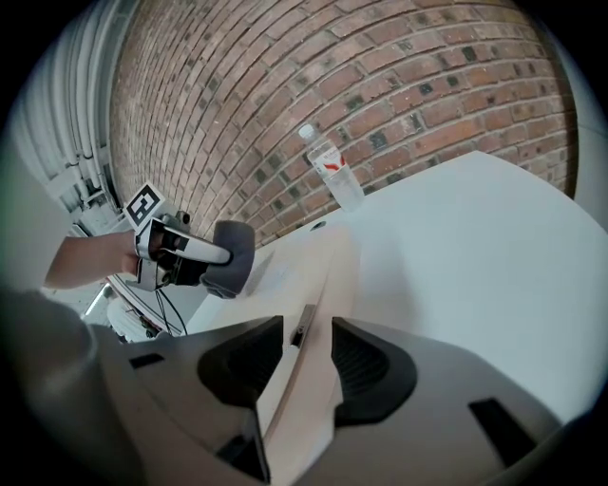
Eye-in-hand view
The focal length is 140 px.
(1) Distance of pixel (256, 199) relative to pixel (213, 197) in mm?
Solution: about 250 millimeters
(2) Quick one: pixel (372, 253) nearer the lens than pixel (213, 197)? Answer yes or no.
Solution: yes
(3) Please report the distance between the lens and pixel (218, 331). Give it in mm.
Solution: about 64 millimeters
(4) Estimate how far from the lens pixel (233, 169) is. Give it in mm.
Solution: about 458 millimeters
(5) Find the distance between pixel (256, 199) and the camera. Give it in mm.
Solution: about 523 millimeters
